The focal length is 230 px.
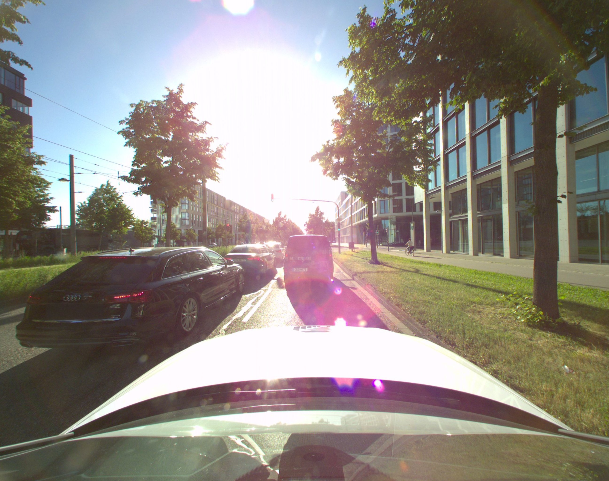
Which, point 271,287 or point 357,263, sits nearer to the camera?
point 271,287

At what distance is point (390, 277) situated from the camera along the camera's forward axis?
8177 millimetres

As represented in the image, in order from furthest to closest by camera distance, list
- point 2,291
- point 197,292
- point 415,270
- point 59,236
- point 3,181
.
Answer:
point 59,236 > point 3,181 > point 415,270 > point 2,291 > point 197,292

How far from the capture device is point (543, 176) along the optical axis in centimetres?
367

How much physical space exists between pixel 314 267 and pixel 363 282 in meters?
1.70

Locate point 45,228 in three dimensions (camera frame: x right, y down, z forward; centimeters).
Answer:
(-3107, -120, 2691)

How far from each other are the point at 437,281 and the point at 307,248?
4379mm

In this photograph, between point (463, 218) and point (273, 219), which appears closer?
point (463, 218)

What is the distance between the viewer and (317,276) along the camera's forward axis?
765 cm

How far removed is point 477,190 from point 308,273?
802 inches

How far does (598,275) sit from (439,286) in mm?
7345

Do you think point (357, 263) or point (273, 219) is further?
point (273, 219)

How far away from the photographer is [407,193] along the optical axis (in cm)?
4803

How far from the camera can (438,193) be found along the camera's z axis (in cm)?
2670

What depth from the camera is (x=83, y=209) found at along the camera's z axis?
108 feet

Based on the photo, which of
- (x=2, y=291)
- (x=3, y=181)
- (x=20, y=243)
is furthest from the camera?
(x=20, y=243)

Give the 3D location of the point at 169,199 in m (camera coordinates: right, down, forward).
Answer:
(-8.38, -2.35, 13.73)

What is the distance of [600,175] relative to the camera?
13009mm

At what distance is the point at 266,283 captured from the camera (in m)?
8.28

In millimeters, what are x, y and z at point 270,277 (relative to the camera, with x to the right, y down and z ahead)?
(-1638, 1599, 9764)

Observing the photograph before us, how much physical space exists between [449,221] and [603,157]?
11.9 m

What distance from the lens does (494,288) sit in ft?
20.6

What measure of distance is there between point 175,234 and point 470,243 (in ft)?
177
